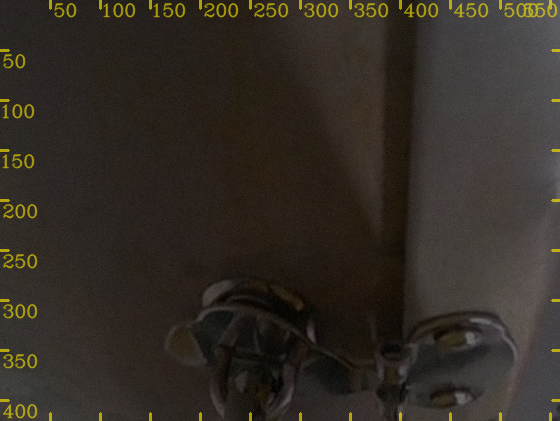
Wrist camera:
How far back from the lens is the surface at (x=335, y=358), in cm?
8.0cm.

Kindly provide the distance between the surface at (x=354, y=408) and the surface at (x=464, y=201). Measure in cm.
3.8cm.

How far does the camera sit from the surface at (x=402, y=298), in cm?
7.1cm.

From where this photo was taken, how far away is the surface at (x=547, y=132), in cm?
5.4cm.

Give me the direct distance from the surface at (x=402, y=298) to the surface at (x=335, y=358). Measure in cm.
1.3cm.

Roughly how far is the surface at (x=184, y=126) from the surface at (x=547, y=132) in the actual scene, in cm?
2.9cm.

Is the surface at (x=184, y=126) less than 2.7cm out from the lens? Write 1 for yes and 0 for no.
0

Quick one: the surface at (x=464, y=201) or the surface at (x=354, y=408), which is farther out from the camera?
The surface at (x=354, y=408).

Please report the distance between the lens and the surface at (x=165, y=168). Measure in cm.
6.9cm.

